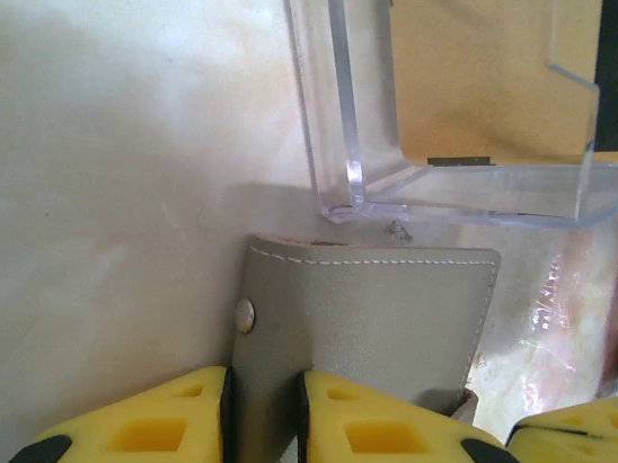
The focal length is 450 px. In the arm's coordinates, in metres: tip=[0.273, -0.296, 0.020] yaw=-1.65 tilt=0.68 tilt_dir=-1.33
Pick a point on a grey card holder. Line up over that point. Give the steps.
Grey card holder: at (382, 322)
Where the gripper would land: (265, 391)
Gap right in the picture ≈ 0.022 m
Gap up in the picture ≈ 0.014 m
Picture right, in the arm's axes = (cos(yaw), sin(yaw)) = (cos(-1.65), sin(-1.65)) = (-0.079, -0.997)
Picture up, in the arm's axes = (-sin(yaw), cos(yaw)) = (0.997, -0.079)
Move = gap right × picture right + gap up × picture up = 0.022 × (-0.079, -0.997) + 0.014 × (0.997, -0.079) = (0.012, -0.023) m
New position = tip + move = (0.273, -0.296) + (0.012, -0.023) = (0.285, -0.319) m
Length of the move = √(0.012² + (-0.023)²) = 0.026 m
Already lined up (within 0.02 m)? 0.026 ≥ 0.02, so no
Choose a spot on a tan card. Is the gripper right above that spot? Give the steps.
Tan card: at (473, 58)
Where the gripper would land: (265, 391)
Gap right in the picture ≈ 0.040 m
Gap up in the picture ≈ 0.068 m
Picture right, in the arm's axes = (cos(yaw), sin(yaw)) = (cos(-1.65), sin(-1.65)) = (-0.079, -0.997)
Picture up, in the arm's axes = (-sin(yaw), cos(yaw)) = (0.997, -0.079)
Move = gap right × picture right + gap up × picture up = 0.040 × (-0.079, -0.997) + 0.068 × (0.997, -0.079) = (0.065, -0.045) m
New position = tip + move = (0.273, -0.296) + (0.065, -0.045) = (0.338, -0.341) m
Length of the move = √(0.065² + (-0.045)²) = 0.079 m
Lined up (within 0.02 m)? 0.079 ≥ 0.02, so no
